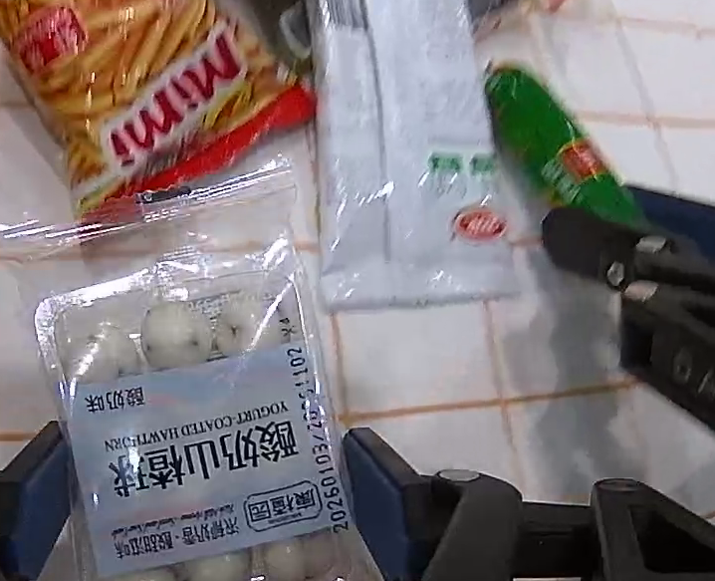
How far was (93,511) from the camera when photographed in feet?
0.423

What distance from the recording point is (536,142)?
228mm

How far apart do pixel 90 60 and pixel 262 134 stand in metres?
0.056

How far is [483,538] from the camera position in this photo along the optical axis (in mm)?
86

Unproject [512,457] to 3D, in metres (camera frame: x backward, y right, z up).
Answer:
(-0.209, 0.046, -0.048)

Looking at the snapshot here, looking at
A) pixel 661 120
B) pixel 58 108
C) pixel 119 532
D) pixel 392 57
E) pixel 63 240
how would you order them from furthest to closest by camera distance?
pixel 661 120 → pixel 392 57 → pixel 63 240 → pixel 58 108 → pixel 119 532

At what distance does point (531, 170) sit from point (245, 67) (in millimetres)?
97

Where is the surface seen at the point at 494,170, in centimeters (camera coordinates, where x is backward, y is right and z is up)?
(-22.9, 4.4, 3.7)

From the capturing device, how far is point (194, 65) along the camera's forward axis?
7.08 inches

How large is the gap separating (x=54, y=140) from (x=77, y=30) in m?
0.047

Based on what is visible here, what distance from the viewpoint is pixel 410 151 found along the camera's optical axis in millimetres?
219

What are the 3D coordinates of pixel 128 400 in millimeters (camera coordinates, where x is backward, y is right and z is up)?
(-135, -43, -21)

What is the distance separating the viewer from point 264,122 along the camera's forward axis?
205 mm

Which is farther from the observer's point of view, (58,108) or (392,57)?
(392,57)

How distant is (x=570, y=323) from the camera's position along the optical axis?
229mm

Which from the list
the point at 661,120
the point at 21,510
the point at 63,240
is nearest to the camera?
the point at 21,510

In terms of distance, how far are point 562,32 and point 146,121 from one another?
0.178 meters

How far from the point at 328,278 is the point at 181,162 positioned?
0.052 m

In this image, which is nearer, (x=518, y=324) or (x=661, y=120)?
(x=518, y=324)

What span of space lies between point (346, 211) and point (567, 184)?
0.069 meters

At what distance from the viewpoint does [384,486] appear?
0.382ft

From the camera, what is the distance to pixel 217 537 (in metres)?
0.133

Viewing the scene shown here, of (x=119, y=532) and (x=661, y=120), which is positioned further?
(x=661, y=120)
